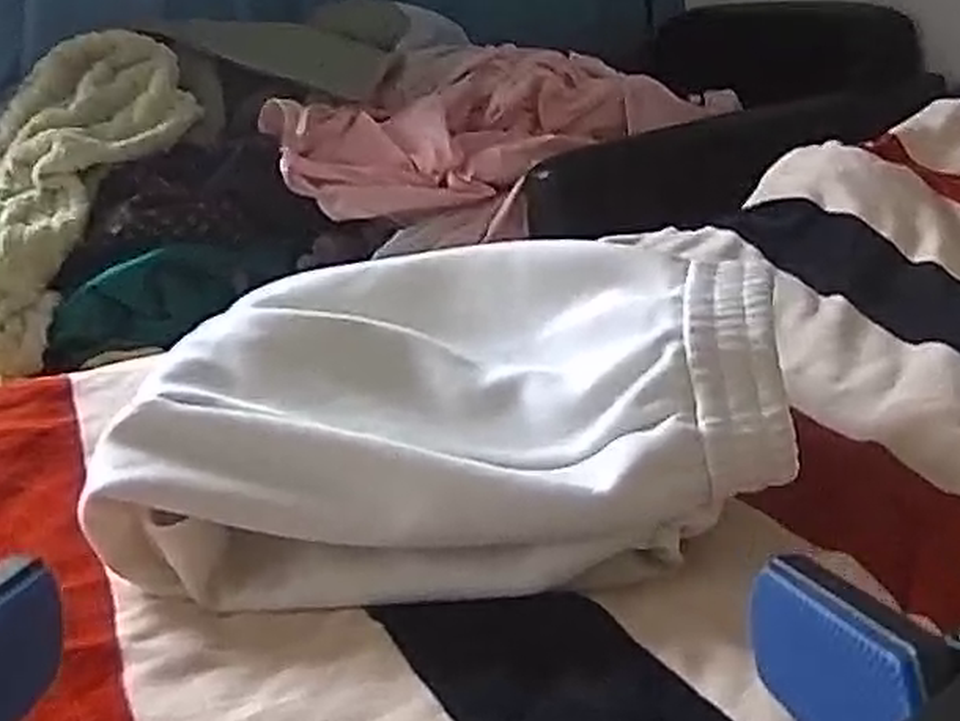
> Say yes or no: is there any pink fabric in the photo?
Yes
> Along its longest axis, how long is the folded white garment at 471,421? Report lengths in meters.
0.316
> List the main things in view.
Folded garment, striped bedding, pile of clothes, blue gripper tips
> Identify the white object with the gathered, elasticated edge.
It is a folded white garment with an elastic waistband.
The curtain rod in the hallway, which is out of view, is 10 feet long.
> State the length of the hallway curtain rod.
10 feet
